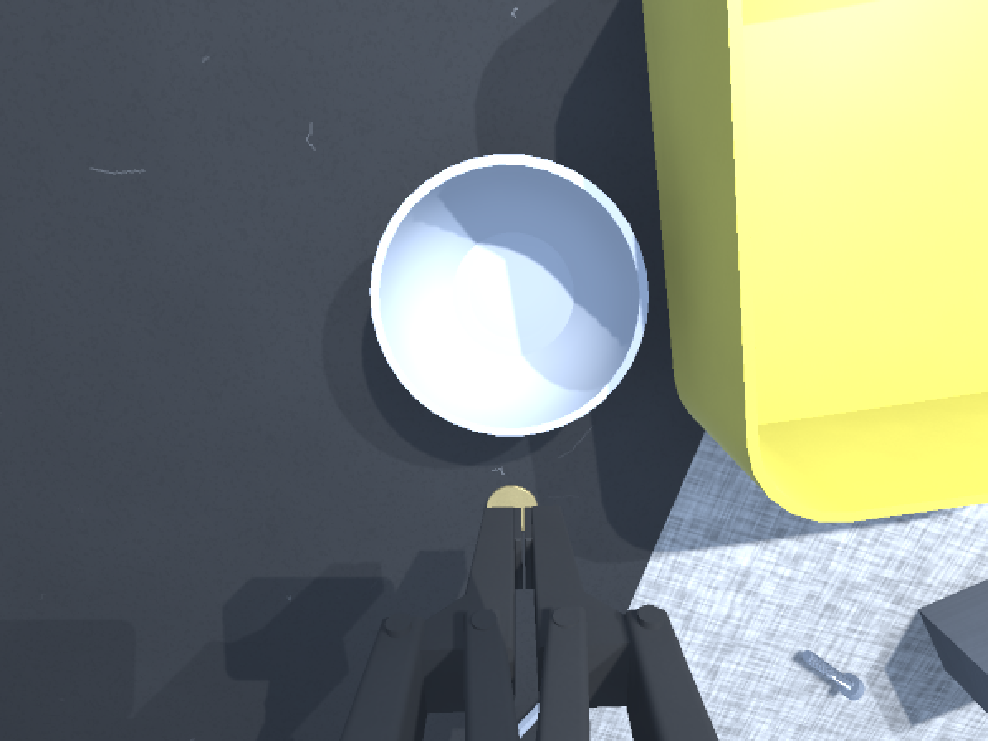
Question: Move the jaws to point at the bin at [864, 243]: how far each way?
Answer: 5.3 inches right, 2.8 inches up

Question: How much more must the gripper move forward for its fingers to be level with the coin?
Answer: 3.6 inches

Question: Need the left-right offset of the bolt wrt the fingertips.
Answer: 6.3 inches right

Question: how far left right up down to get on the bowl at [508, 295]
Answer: 0.2 inches left, 2.0 inches up

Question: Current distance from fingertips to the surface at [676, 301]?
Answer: 4.4 inches

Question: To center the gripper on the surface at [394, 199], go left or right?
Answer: left

